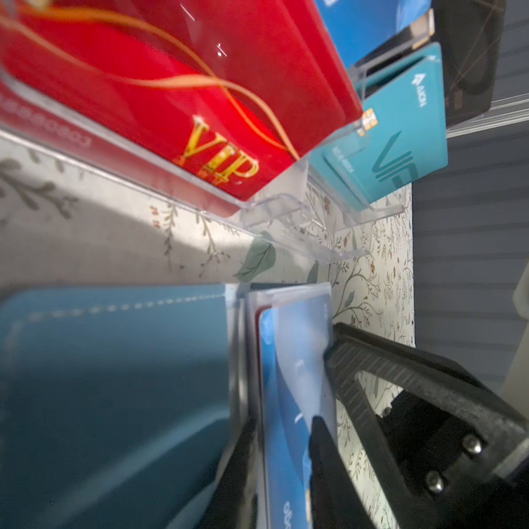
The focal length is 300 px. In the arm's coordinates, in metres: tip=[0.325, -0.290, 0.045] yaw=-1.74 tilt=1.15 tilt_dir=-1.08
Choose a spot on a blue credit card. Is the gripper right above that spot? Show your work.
Blue credit card: at (286, 376)
Going straight down, the gripper lands at: (272, 434)
Gap right in the picture ≈ 0.010 m
Gap up in the picture ≈ 0.015 m
Picture right, in the arm's axes = (cos(yaw), sin(yaw)) = (cos(-1.74), sin(-1.74)) = (-0.168, -0.986)
Picture up, in the arm's axes = (-sin(yaw), cos(yaw)) = (0.986, -0.168)
Move = gap right * picture right + gap up * picture up = 0.010 * (-0.168, -0.986) + 0.015 * (0.986, -0.168) = (0.013, -0.012) m
Goal = tip + move = (0.325, -0.290) + (0.013, -0.012) = (0.338, -0.302) m
Length of the move = sqrt(0.013^2 + (-0.012)^2) = 0.018 m
Lined up (within 0.02 m)? 0.018 < 0.02, so yes
